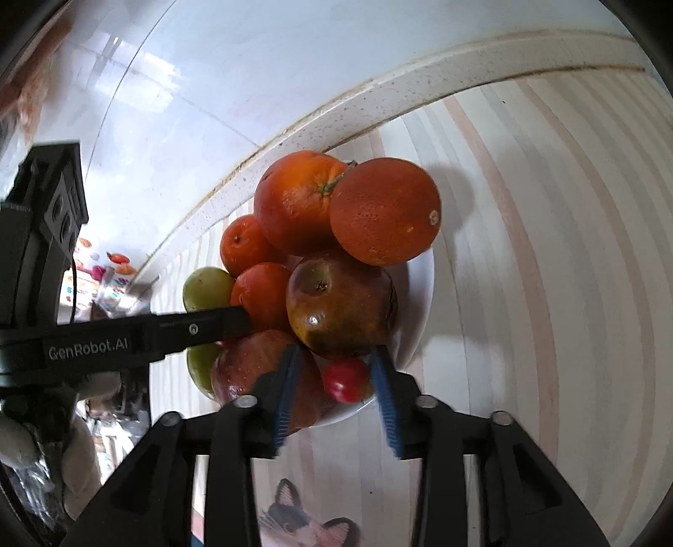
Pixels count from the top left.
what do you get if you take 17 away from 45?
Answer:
28
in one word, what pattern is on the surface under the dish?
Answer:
stripes
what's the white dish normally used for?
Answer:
holding or serving food
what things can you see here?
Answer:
various fruits, a white dish, gripper jaws
Work out how far the dark mottled apple located at <340, 302> is from the camera's viewpoint. I need it in millimeters.
Answer:
116 mm.
